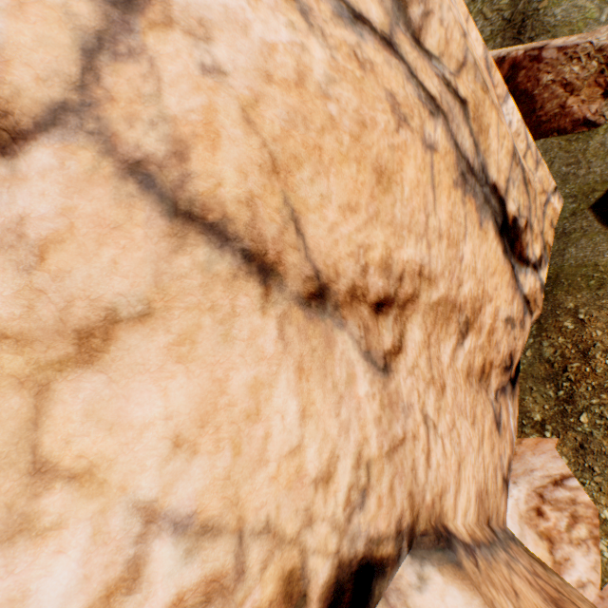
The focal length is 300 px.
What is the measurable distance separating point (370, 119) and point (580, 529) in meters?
8.27

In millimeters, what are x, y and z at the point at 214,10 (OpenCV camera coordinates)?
(-723, -2361, 2449)

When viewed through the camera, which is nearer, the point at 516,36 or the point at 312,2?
the point at 312,2

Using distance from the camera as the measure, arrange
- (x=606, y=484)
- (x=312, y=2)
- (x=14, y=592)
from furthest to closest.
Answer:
(x=606, y=484) → (x=312, y=2) → (x=14, y=592)

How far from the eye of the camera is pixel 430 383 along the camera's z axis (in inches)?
163

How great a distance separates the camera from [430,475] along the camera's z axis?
3635mm

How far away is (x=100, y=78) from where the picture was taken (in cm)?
192

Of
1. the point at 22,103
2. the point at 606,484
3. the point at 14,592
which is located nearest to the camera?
the point at 14,592

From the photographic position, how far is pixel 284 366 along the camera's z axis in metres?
2.31

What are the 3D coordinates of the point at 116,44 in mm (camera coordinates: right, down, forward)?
(-1236, -1711, 2002)

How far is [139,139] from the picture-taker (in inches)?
77.6

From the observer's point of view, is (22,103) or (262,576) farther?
(262,576)

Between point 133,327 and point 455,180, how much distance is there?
5.17 meters

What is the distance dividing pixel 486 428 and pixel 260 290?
18.3ft

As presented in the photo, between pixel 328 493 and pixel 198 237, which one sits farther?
pixel 328 493

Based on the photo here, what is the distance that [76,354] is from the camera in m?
1.65

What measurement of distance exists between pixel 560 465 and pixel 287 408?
7.77 metres

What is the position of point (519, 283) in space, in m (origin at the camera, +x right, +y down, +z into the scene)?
(5.35, -0.51, 7.56)

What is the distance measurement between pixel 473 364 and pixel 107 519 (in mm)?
5742

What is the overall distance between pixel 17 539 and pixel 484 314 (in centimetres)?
670

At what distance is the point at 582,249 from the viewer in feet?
29.4

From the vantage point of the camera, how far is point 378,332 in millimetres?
3369

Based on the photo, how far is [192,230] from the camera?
2.03m
